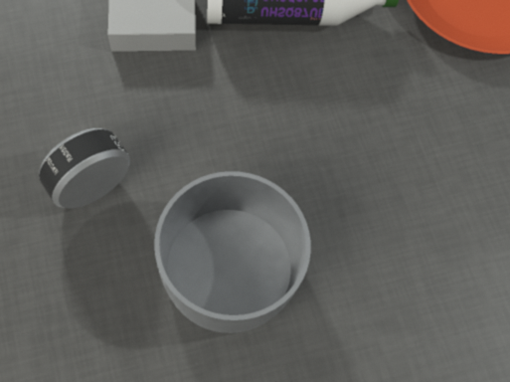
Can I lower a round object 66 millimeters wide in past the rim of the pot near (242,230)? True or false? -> True
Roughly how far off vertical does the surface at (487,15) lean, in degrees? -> 90°
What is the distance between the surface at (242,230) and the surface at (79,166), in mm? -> 174 millimeters
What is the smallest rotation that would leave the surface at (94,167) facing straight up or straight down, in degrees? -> 89°
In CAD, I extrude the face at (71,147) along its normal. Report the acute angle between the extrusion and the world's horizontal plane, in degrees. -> 85°
